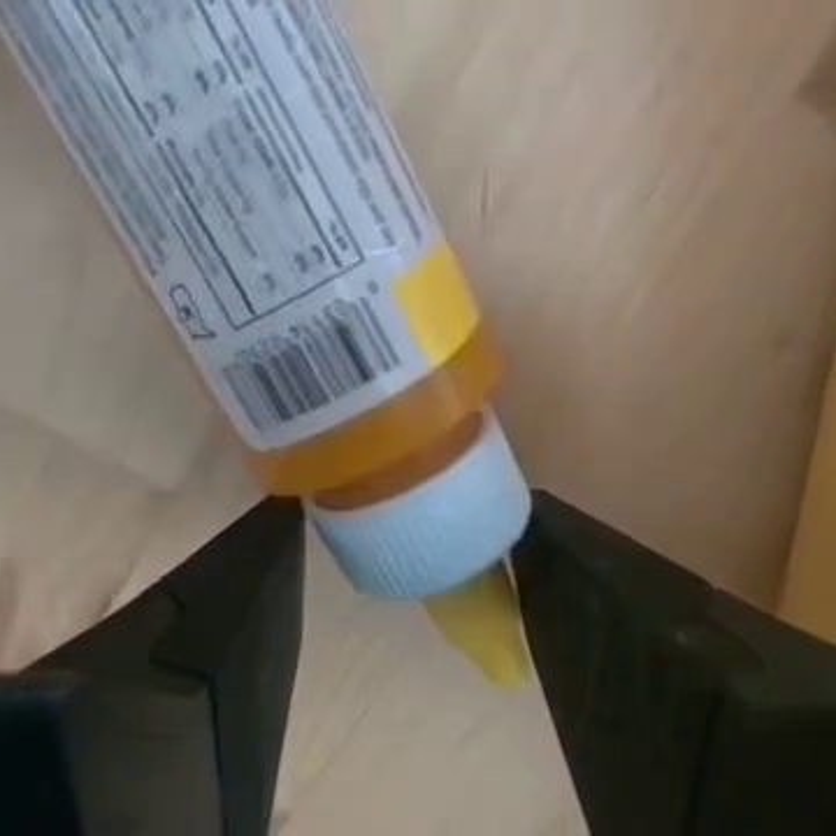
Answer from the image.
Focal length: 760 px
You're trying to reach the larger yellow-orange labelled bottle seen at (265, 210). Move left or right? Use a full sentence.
Measured against the claw, the larger yellow-orange labelled bottle seen at (265, 210) lies left.

